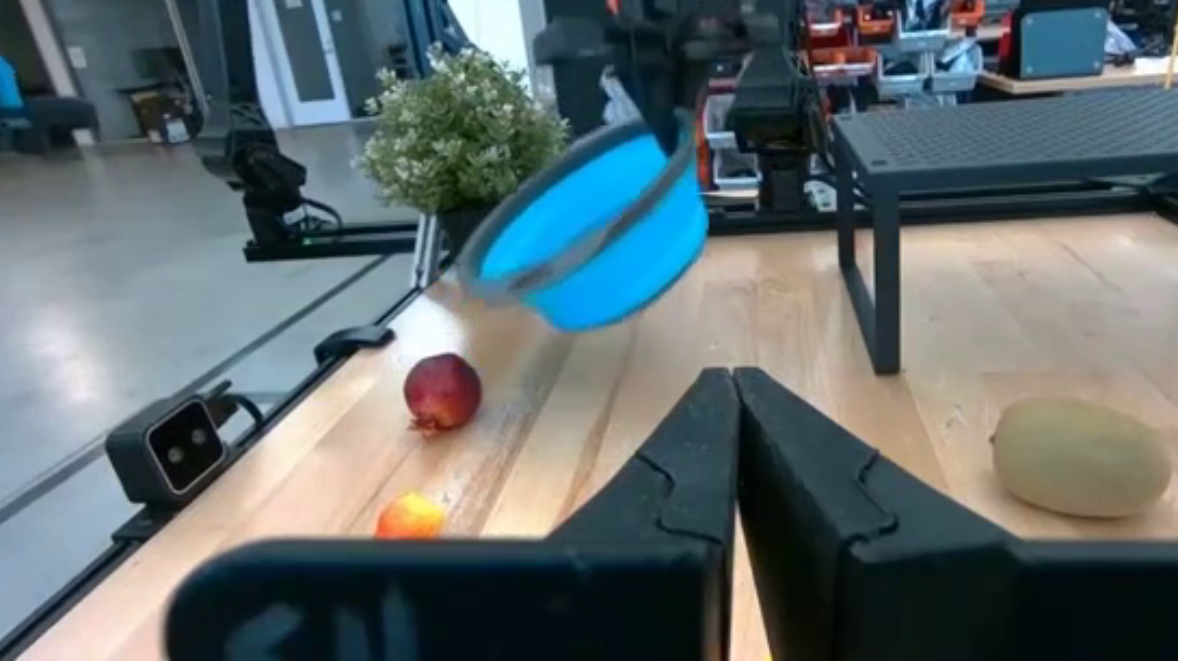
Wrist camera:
Question: Give your best guess for how wide the fruit at pixel (x=1081, y=463) is.
Answer: approx. 5.0 cm

Question: What's the distance from my viewpoint to the fruit at pixel (x=1081, y=463)?
Answer: approx. 30.8 cm

Question: Could you tell me how far apart the fruit at pixel (x=1081, y=463) and the blue bowl at pixel (x=610, y=165) really are?
Answer: approx. 37.3 cm

